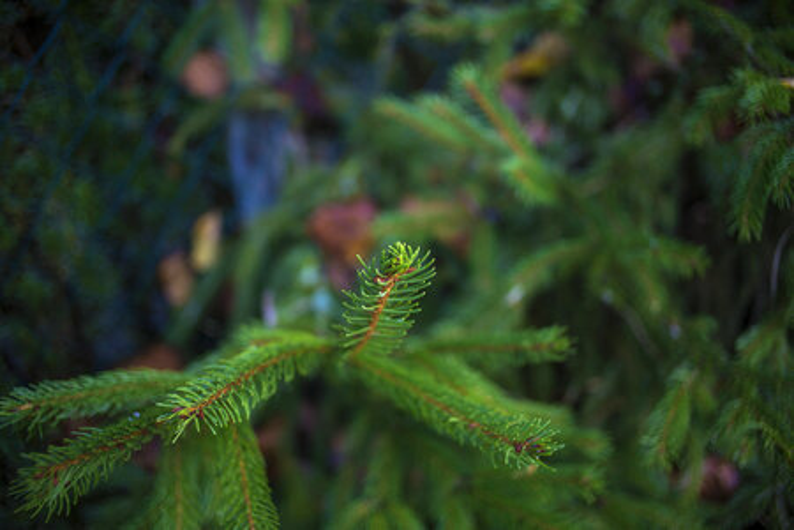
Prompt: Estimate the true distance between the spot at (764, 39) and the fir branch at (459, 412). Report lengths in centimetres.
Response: 27.4 cm.

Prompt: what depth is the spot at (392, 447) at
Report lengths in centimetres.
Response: 34.6 cm.

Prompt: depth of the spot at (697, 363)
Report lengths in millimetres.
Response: 321 mm.

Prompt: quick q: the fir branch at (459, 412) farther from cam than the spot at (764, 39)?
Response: No.

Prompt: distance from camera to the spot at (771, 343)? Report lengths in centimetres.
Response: 31.2 cm.

